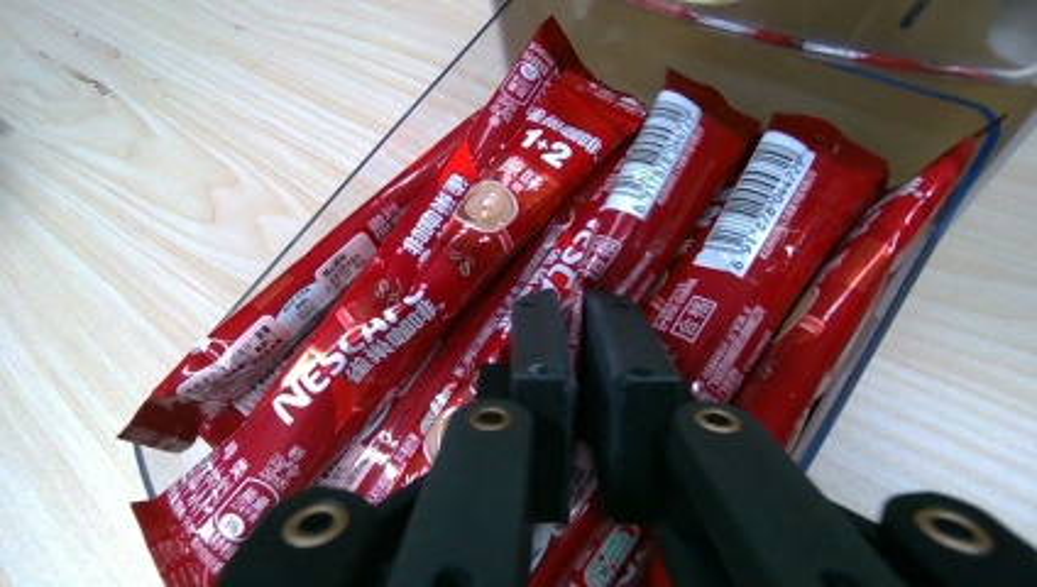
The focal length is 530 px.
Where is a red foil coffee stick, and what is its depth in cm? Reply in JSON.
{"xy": [798, 363], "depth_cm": 9.3}
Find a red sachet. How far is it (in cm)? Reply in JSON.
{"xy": [358, 358], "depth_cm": 11.2}
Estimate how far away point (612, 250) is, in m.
0.109
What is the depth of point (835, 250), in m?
0.107
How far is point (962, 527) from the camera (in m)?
0.053
